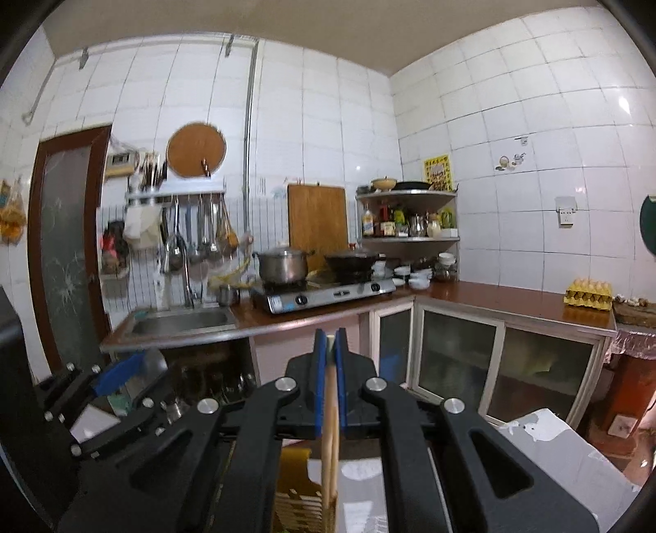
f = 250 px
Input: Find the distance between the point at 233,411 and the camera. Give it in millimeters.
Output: 67 mm
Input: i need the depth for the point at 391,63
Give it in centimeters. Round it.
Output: 170 cm
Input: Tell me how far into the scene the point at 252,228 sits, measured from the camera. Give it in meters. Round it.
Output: 1.45 m
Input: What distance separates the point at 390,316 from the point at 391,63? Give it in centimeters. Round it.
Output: 220 cm
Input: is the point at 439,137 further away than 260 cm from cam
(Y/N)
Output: N
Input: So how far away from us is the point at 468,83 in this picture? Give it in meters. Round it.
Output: 1.29 m
